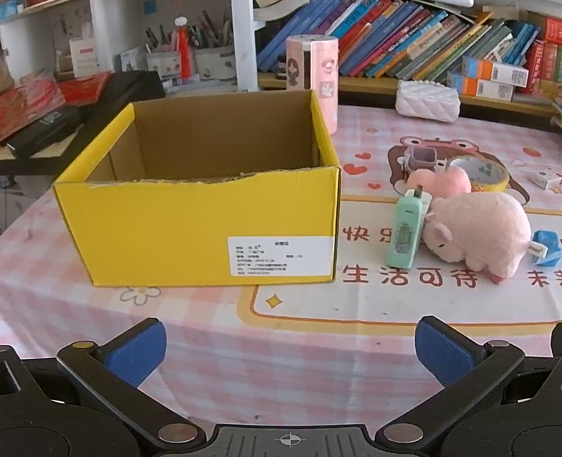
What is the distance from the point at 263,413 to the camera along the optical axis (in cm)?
36.9

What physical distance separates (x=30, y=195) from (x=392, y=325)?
1.32m

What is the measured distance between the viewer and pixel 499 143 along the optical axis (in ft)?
2.02

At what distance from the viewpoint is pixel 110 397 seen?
0.07 meters

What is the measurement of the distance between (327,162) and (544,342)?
252mm

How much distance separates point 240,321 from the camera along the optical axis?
0.32m

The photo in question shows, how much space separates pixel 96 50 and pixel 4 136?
1.181 ft

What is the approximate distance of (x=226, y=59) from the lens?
91.0cm

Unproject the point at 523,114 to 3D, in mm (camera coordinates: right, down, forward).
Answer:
(541, -255, 710)

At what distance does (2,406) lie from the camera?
0.06 m

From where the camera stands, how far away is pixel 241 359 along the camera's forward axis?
0.32m

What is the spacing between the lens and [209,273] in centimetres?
34.1

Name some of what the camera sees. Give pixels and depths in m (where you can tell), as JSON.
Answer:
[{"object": "yellow tape roll", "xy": [484, 174]}, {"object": "open yellow cardboard box", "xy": [198, 227], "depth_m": 0.312}, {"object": "pink plush pig", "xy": [478, 232], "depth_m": 0.323}, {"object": "small grey case", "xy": [421, 157], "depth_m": 0.483}]

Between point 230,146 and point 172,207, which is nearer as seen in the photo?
point 172,207

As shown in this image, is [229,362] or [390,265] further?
[390,265]

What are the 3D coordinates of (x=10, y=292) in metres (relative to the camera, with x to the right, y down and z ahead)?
(-0.318, 0.075, 0.366)

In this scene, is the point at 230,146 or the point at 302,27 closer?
the point at 230,146

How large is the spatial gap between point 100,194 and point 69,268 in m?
0.14
